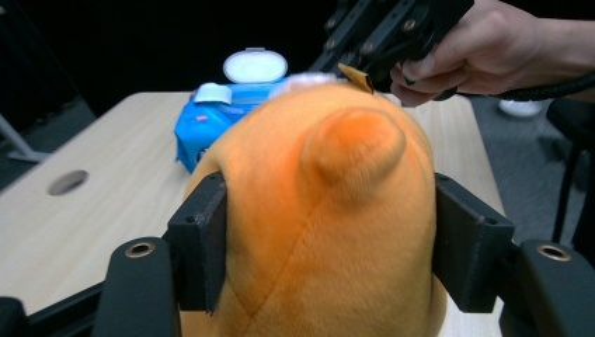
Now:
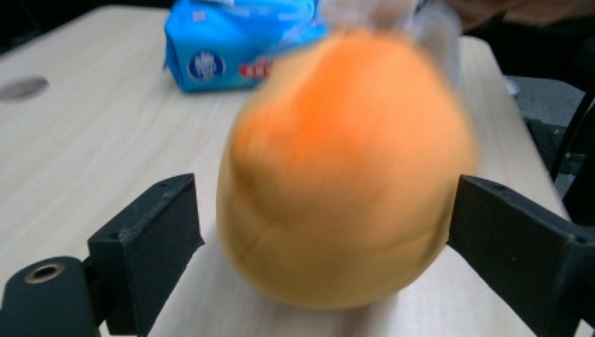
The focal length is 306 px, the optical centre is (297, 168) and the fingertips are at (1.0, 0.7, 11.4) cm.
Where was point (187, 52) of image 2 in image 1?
[193, 148]
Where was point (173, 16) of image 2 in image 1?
[181, 120]
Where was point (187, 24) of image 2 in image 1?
[192, 126]
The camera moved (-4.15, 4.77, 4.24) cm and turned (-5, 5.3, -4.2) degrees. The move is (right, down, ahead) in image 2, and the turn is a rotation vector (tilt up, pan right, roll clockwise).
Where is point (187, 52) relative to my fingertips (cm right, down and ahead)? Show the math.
Same point in image 1: (193, 148)
Lens distortion: small
With the camera's turn undone = (193, 148) rotated by (5, -5.3, 4.2) degrees = (162, 111)
Shift in y = 111 - 52 = 59 px
Pixels from centre = 111 - 168 = -57 px
Depth = (focal length * move down - pixels from centre * move ahead) / shift = (306 * 4.77 - (-57) * 4.24) / 59 = (1459.62 - (-241.68)) / 59 = 1701.3 / 59 = 28.8 cm
Right of the camera ~ -10.5 cm
Down from the camera ~ -11.0 cm
Offset = (right, down, depth) - fingertips = (-10.5, -11.0, 28.8) - (1.0, 0.7, 11.4) = (-11.5, -11.7, 17.4) cm
Would the fingertips close on that exact spot? no
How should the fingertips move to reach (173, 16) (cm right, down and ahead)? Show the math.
Same point in image 1: (181, 120)
Lens distortion: small
With the camera's turn undone = (181, 120) rotated by (5, -5.3, 4.2) degrees = (150, 80)
Shift in y = 80 - 16 = 64 px
Pixels from centre = 80 - 168 = -88 px
Depth = (focal length * move down - pixels from centre * move ahead) / shift = (306 * 4.77 - (-88) * 4.24) / 64 = (1459.62 - (-373.12)) / 64 = 1832.74 / 64 = 28.6 cm
Right of the camera ~ -11.7 cm
Down from the camera ~ -14.4 cm
Offset = (right, down, depth) - fingertips = (-11.7, -14.4, 28.6) - (1.0, 0.7, 11.4) = (-12.7, -15.1, 17.2) cm
Would the fingertips close on that exact spot? no
